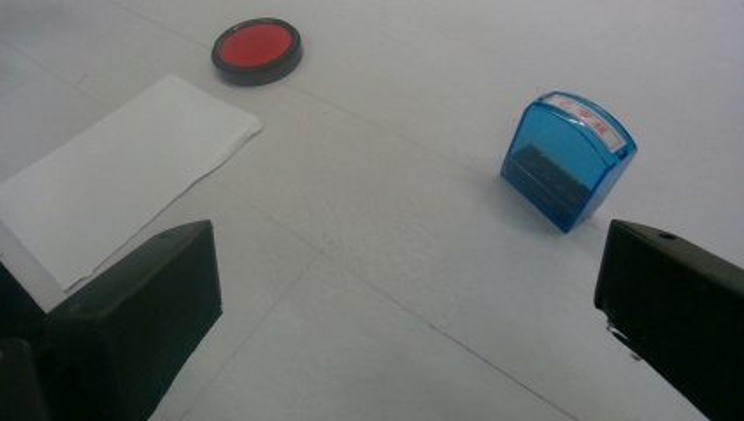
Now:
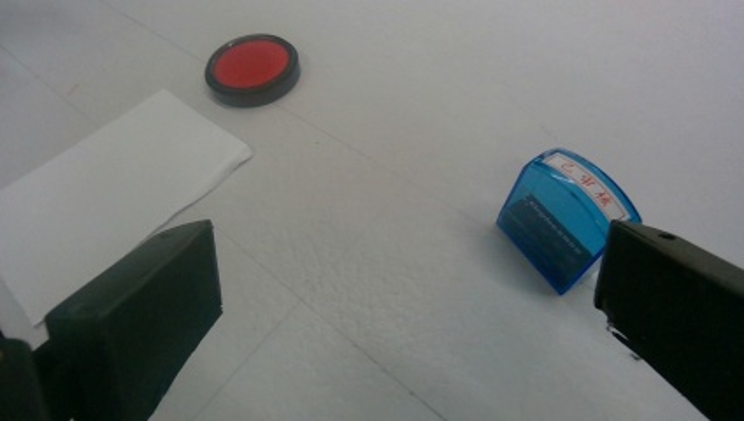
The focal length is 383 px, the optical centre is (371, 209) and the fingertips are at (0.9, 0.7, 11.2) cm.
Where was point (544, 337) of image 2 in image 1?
[553, 270]
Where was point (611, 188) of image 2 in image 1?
[607, 119]
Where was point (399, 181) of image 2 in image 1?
[405, 143]
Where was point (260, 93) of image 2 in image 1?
[266, 71]
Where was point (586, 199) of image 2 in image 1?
[586, 129]
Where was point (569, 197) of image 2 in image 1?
[570, 131]
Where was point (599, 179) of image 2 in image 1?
[595, 112]
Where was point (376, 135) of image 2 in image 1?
[380, 104]
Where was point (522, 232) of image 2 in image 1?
[525, 178]
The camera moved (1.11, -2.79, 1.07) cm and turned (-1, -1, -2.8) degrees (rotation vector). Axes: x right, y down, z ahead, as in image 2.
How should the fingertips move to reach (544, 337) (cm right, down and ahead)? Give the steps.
Match in image 1: (553, 270)
Lens distortion: small
Without the rotation = (553, 270) rotated by (1, 1, 2.8) degrees = (558, 273)
Shift in y = 273 − 337 = -64 px
Pixels from centre = 273 − 209 = 64 px
Depth = (focal length × move down − pixels from centre × move ahead) / shift = (383 × (-2.79) − 64 × 1.07) / (-64) = (-1068.57 − 68.48) / (-64) = -1137.05 / (-64) = 17.8 cm
Right of the camera = (x − centre x) × depth / focal length = (544 − 371) × 17.8 / 383 = 8.0 cm
Down from the camera = (y − centre y) × depth / focal length = (337 − 209) × 17.8 / 383 = 5.9 cm
From the fingertips = (right, down, depth) − fingertips = (8.0, 5.9, 17.8) − (0.9, 0.7, 11.2) = (7.1, 5.2, 6.6) cm
Between the fingers? no
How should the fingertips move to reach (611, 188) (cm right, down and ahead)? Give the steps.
Match in image 1: (607, 119)
Lens distortion: small
Without the rotation = (607, 119) rotated by (1, 1, 2.8) degrees = (622, 123)
Shift in y = 123 − 188 = -65 px
Pixels from centre = 123 − 209 = -86 px
Depth = (focal length × move down − pixels from centre × move ahead) / shift = (383 × (-2.79) − (-86) × 1.07) / (-65) = (-1068.57 − (-92.02)) / (-65) = -976.55 / (-65) = 15.0 cm
Right of the camera = (x − centre x) × depth / focal length = (611 − 371) × 15.0 / 383 = 9.4 cm
Down from the camera = (y − centre y) × depth / focal length = (188 − 209) × 15.0 / 383 = -0.8 cm
From the fingertips = (right, down, depth) − fingertips = (9.4, -0.8, 15.0) − (0.9, 0.7, 11.2) = (8.5, -1.5, 3.8) cm
Between the fingers? no
